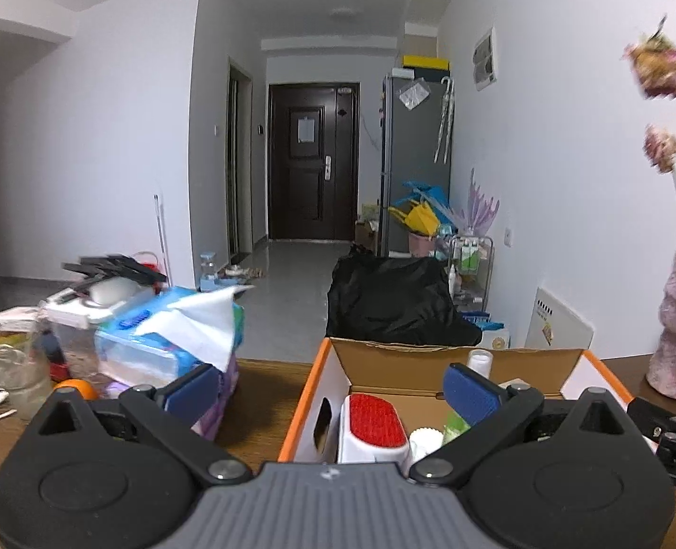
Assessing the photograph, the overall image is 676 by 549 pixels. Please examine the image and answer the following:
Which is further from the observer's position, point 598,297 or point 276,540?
point 598,297

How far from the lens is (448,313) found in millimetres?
1350

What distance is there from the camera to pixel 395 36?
11.740 ft

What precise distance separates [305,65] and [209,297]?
4.58m

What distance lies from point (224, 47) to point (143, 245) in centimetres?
193.0

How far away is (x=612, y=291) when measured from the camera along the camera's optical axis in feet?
2.71

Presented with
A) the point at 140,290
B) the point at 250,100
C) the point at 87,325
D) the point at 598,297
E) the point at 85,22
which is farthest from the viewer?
the point at 250,100

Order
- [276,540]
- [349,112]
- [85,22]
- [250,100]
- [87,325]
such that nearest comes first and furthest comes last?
[276,540]
[87,325]
[85,22]
[250,100]
[349,112]

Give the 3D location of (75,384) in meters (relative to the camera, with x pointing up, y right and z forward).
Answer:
(-0.117, -0.281, 0.289)

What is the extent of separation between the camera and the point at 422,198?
2.47 m

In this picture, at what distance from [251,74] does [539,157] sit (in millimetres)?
3440

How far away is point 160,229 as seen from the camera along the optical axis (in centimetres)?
244.9

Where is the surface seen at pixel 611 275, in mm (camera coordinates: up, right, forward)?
(-1, 825, 837)

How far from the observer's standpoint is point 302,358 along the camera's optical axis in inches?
73.64

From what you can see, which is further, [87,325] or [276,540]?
[87,325]

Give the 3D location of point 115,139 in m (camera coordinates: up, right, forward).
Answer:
(1.066, -1.739, 2.236)

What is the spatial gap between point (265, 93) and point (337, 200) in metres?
1.73

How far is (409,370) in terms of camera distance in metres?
0.40

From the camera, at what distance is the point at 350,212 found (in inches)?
180.87

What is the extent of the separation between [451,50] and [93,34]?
309.7cm

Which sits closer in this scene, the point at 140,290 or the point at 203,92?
the point at 140,290

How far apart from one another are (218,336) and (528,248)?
147.2 cm

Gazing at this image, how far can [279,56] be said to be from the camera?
3951 millimetres
